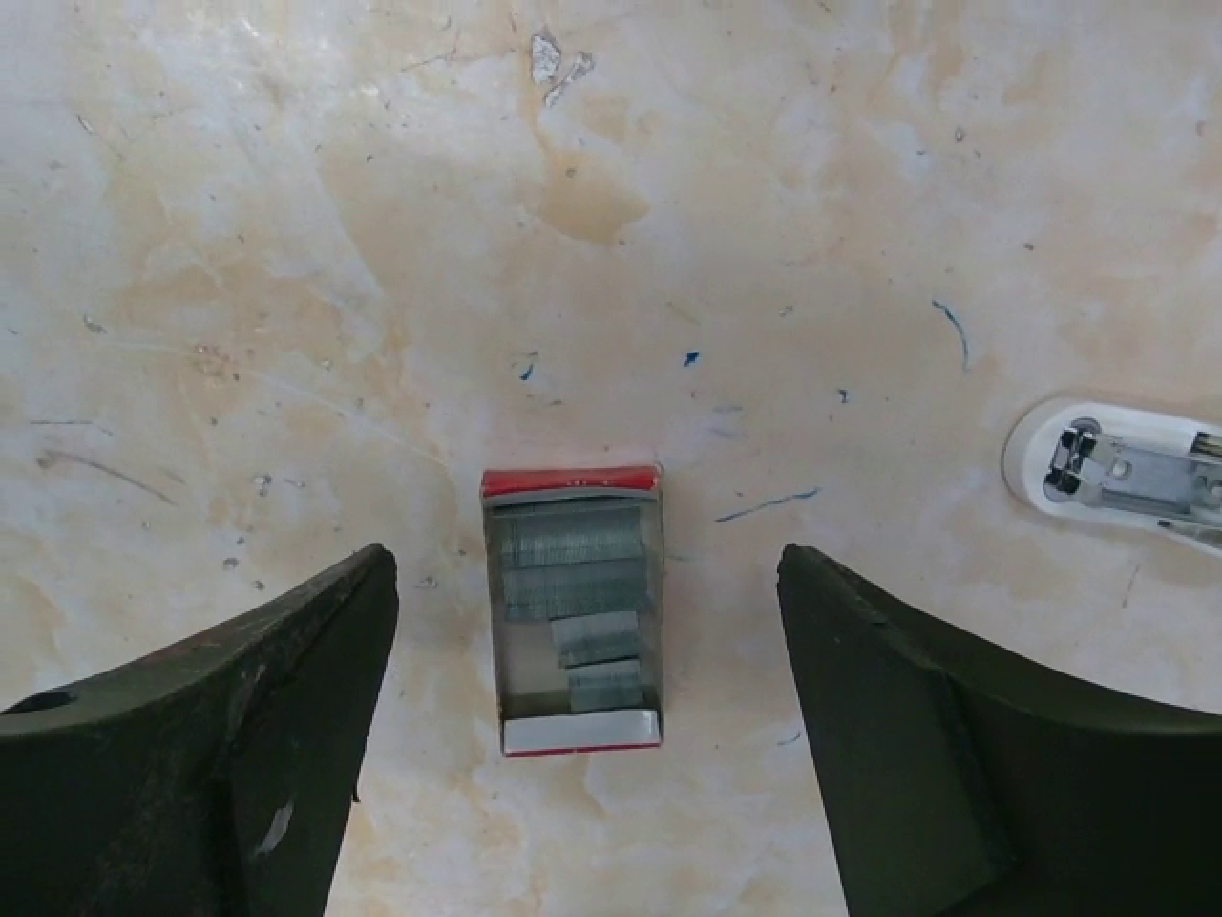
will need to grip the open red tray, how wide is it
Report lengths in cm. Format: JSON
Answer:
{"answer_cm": 3.8}
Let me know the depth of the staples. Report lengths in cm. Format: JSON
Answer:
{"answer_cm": 16.7}
